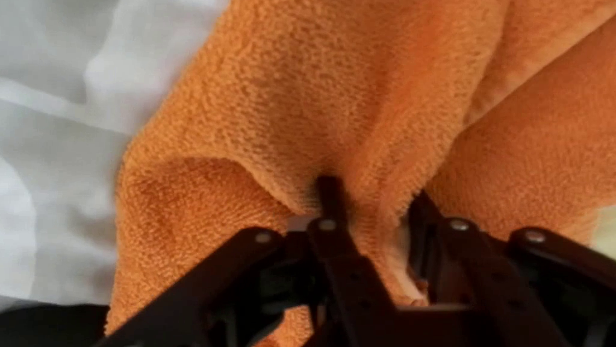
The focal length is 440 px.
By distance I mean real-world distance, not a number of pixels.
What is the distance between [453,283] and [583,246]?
0.130ft

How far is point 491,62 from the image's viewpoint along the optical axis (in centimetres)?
15.1

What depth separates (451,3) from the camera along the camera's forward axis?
13.6cm

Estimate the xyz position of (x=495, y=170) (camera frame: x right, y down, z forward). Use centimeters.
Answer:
(6.8, -0.1, 16.6)

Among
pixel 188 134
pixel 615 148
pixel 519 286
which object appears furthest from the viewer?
pixel 615 148

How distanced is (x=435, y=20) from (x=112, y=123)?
108mm

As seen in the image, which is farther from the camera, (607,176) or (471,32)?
(607,176)

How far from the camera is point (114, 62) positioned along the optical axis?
129 mm

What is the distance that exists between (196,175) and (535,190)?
12.1 cm

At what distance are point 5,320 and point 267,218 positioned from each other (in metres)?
0.121

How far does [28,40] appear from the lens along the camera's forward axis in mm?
116

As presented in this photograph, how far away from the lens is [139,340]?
0.275 ft

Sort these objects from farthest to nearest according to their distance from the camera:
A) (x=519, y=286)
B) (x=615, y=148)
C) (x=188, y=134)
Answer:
1. (x=615, y=148)
2. (x=188, y=134)
3. (x=519, y=286)

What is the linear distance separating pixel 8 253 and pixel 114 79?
81 mm

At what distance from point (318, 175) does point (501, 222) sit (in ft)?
0.233

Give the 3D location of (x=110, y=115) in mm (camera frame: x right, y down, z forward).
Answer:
(-64, -19, 138)

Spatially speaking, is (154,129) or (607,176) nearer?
(154,129)

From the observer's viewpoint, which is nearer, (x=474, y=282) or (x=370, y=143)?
(x=474, y=282)

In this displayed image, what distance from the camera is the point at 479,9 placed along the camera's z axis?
0.135 m

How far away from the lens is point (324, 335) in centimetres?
8.9

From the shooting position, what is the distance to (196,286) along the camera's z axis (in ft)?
0.327

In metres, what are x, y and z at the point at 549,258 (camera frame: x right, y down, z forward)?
(0.060, 0.021, 0.115)

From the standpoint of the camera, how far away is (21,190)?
0.143m
